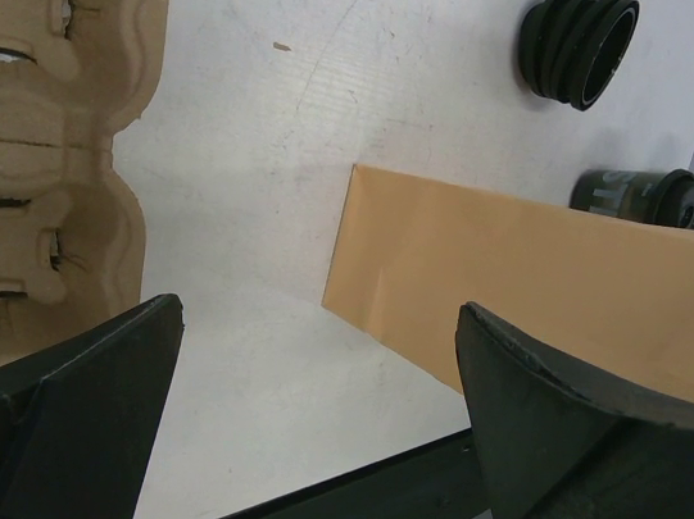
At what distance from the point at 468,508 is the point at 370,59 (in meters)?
0.56

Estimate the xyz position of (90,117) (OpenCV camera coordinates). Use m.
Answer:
(-0.106, -0.059, 0.202)

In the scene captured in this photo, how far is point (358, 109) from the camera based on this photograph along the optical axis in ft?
1.16

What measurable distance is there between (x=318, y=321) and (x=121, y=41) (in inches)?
9.62

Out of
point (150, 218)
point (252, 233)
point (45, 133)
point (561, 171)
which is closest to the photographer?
point (45, 133)

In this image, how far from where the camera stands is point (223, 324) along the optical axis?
33.8 centimetres

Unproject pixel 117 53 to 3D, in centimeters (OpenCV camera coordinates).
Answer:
(-9.5, -8.6, 20.4)

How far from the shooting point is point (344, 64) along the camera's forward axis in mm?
335

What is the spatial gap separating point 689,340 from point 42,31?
296 millimetres

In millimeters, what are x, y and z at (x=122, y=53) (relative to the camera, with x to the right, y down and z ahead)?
(-92, -85, 201)

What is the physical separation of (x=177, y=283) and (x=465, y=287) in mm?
172

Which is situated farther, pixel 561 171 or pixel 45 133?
pixel 561 171

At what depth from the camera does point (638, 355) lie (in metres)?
0.21

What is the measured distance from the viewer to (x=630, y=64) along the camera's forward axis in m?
0.56

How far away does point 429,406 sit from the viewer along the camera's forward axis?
0.52 m

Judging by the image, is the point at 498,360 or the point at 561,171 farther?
the point at 561,171

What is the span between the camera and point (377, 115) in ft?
1.20

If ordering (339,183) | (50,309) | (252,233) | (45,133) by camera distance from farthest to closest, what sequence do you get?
(339,183)
(252,233)
(50,309)
(45,133)

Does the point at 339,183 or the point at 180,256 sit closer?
the point at 180,256

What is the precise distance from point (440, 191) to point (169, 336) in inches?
8.17

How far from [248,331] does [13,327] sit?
0.511 feet

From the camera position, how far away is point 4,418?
0.07 metres

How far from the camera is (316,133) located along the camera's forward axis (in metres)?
0.34
